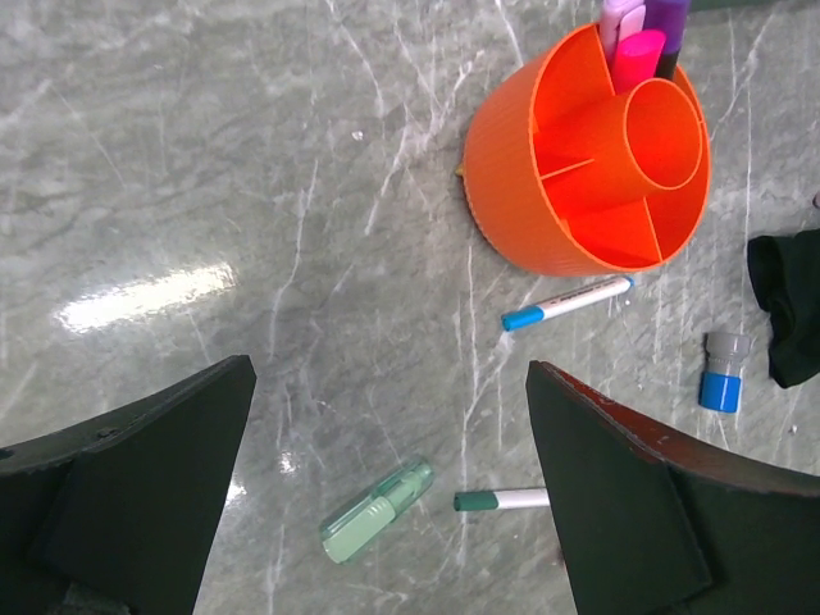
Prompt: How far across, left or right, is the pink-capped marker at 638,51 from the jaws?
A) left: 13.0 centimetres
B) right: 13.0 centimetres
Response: B

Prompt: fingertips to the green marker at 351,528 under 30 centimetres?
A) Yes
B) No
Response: A

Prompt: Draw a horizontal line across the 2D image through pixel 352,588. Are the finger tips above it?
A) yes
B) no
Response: A

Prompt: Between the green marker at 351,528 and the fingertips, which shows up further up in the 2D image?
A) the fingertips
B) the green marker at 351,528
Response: A

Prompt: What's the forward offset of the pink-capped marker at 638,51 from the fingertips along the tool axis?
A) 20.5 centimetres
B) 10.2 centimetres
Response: A

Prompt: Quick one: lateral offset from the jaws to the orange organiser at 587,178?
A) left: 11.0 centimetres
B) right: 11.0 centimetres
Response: B

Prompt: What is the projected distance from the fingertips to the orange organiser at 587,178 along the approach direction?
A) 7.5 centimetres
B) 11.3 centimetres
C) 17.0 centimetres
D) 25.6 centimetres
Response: C

